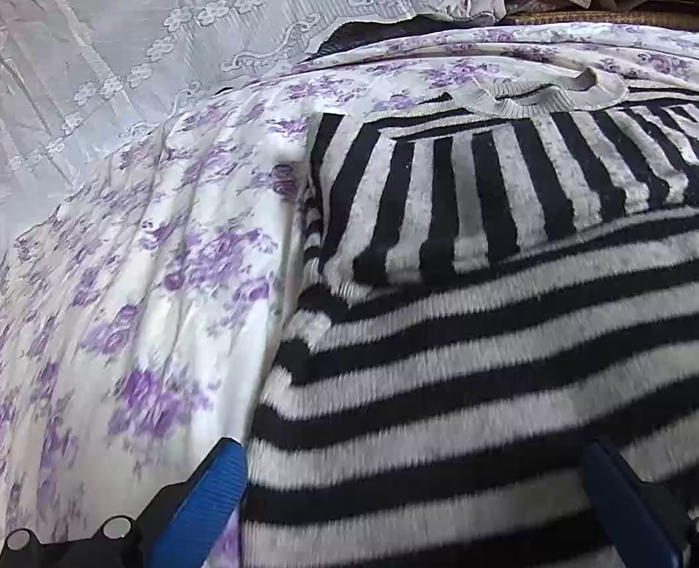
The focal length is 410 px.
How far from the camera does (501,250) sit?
0.163 m

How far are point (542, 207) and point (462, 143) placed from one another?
102 mm

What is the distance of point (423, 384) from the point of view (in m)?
0.135

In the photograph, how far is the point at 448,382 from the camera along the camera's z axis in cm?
13.2

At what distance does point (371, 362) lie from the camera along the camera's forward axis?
5.89 inches

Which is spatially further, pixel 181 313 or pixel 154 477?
pixel 181 313

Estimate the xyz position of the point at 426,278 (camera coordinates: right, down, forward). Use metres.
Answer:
(0.032, -0.002, 0.170)

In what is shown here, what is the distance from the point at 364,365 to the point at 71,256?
0.390 metres

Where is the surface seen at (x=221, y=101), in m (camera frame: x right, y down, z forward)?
(-0.177, -0.244, 0.489)

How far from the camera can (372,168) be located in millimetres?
233

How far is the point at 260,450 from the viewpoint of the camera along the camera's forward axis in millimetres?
132

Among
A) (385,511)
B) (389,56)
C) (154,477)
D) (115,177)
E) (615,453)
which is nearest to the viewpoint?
(615,453)

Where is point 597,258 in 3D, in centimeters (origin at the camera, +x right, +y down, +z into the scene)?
(10.0, -1.3, 14.4)

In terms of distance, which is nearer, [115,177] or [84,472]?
[84,472]

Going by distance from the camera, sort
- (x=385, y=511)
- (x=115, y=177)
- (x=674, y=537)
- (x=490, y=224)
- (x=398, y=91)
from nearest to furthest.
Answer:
(x=674, y=537) < (x=385, y=511) < (x=490, y=224) < (x=398, y=91) < (x=115, y=177)

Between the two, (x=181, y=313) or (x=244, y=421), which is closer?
(x=244, y=421)

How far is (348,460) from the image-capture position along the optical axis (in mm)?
124

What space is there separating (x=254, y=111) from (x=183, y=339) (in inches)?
12.34

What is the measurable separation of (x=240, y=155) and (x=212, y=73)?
14.63 inches

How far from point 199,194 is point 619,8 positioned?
0.684 metres

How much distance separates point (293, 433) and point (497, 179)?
0.153 m

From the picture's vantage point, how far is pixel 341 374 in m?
0.151

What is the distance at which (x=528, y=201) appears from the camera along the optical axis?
169mm
